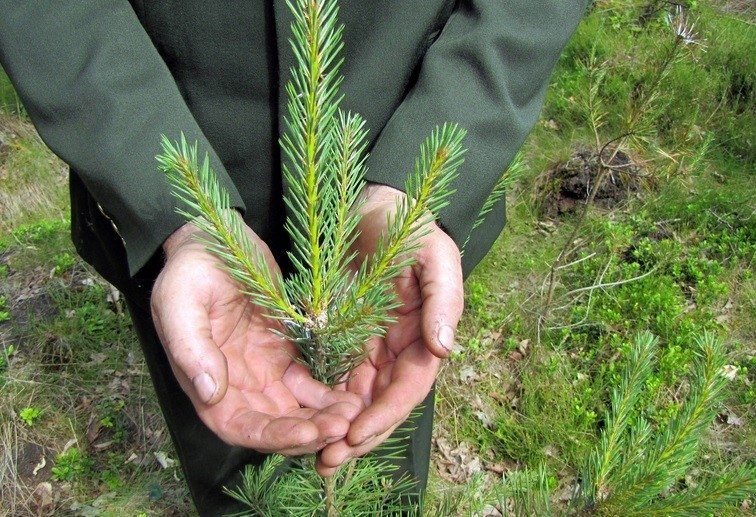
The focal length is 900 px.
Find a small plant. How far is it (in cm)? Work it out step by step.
Pixel: (644, 451)
Opposite edges: (502, 513), (724, 395)
Apparent size = √((724 - 502)² + (513 - 395)²) = 251 px
Physical size ≈ 26.0 cm
Distance = focal length × physical size / apparent size = 900 × 26.0 / 251 = 93.2 cm
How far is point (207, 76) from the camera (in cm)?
118.7
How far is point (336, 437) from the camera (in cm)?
93.8
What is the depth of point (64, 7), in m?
1.08
